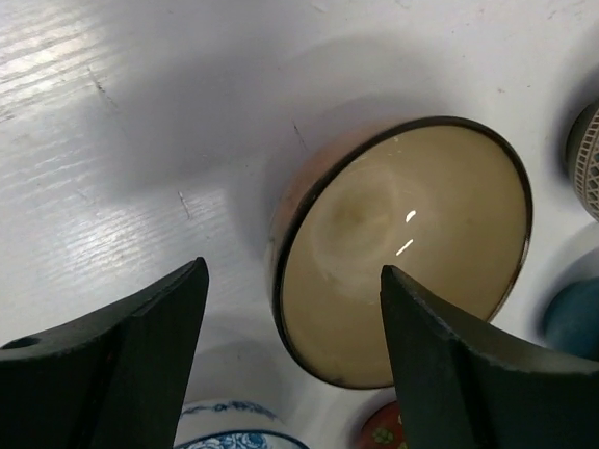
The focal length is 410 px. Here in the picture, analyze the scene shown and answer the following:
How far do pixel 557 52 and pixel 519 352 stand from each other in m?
0.236

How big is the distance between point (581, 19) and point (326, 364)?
9.61 inches

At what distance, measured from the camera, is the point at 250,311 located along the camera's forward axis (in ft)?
0.762

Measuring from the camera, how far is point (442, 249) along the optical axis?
0.223m

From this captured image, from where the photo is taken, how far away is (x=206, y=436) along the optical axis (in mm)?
189

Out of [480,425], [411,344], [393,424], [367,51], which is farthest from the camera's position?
[393,424]

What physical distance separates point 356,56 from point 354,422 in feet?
0.837

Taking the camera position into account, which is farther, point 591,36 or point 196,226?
point 591,36

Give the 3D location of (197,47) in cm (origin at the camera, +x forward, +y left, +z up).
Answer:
(17.1, 4.3, 7.4)

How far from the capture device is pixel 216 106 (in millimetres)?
183

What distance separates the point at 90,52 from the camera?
159 mm

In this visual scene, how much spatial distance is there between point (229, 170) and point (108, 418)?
0.134 metres

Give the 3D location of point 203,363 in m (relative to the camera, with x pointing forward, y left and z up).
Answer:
(0.235, 0.055, -0.080)

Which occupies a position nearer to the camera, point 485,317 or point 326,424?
point 485,317

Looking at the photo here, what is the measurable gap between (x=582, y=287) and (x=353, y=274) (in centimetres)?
20.9

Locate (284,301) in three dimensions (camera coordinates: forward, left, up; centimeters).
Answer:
(17.1, 0.6, -3.2)

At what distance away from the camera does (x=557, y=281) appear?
0.324 metres

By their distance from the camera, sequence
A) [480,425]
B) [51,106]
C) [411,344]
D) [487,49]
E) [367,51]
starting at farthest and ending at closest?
1. [487,49]
2. [367,51]
3. [51,106]
4. [411,344]
5. [480,425]

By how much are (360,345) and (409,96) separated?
133 mm

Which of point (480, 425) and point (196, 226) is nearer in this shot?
point (480, 425)

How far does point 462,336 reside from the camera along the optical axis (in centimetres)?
8.2

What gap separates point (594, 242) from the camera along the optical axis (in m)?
0.321

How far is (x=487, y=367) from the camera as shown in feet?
0.198
